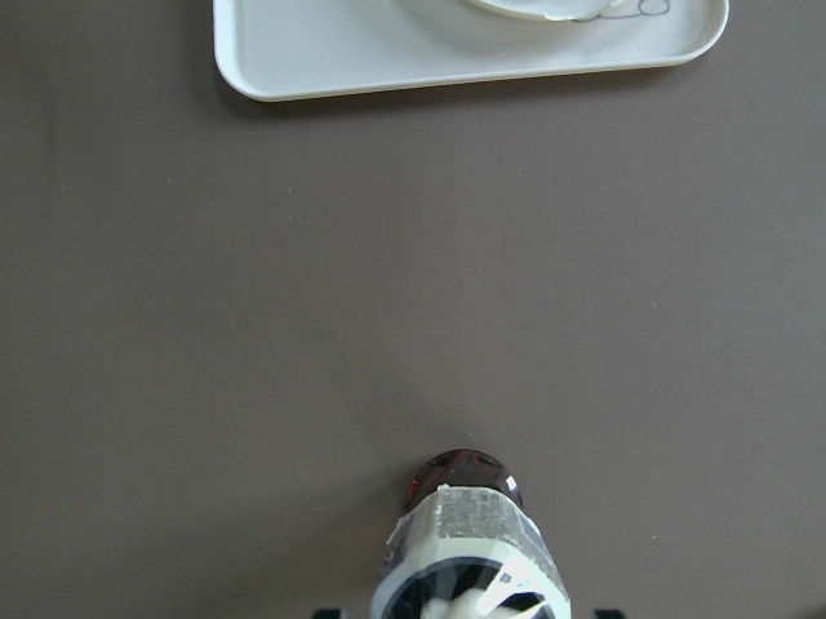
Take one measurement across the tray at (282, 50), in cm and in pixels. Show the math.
Actual size: about 29.4 cm
Edge pixels: (216, 50), (706, 50)
Apparent size = 706 - 216 = 490 px
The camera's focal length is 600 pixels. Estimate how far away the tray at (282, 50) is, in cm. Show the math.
Depth = focal length * actual size / apparent size = 600 * 29.4 / 490 = 36.0 cm
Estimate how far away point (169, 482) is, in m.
0.357
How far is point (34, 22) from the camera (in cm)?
38.8
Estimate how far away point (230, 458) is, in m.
0.356
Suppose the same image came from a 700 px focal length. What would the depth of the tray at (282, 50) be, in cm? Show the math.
Depth = focal length * actual size / apparent size = 700 * 29.4 / 490 = 42.0 cm
